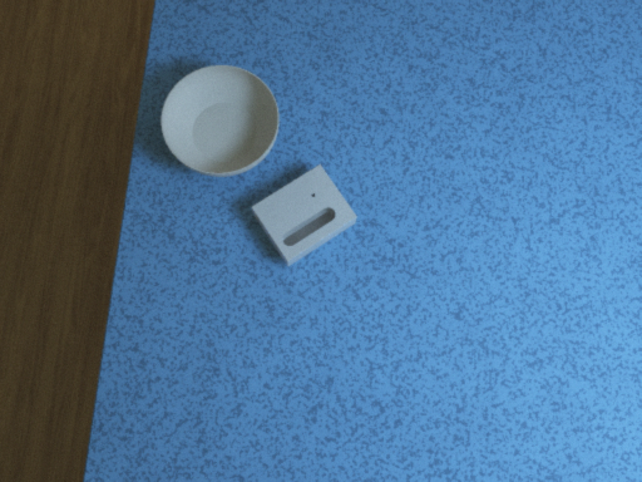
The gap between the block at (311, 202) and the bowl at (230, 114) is 3.3 centimetres.
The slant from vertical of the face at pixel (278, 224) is 90 degrees.
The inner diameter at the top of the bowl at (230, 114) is 11.6 centimetres.
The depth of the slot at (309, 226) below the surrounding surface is 1.9 centimetres.
